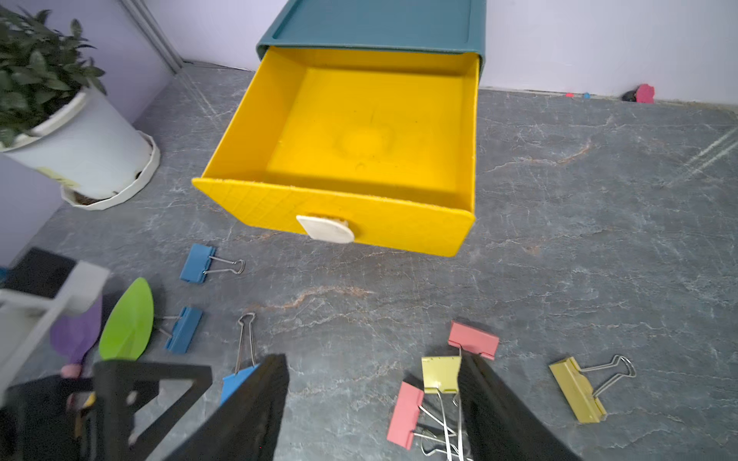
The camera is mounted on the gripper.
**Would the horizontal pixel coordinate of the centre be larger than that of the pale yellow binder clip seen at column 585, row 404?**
no

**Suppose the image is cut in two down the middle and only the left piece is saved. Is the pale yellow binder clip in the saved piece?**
no

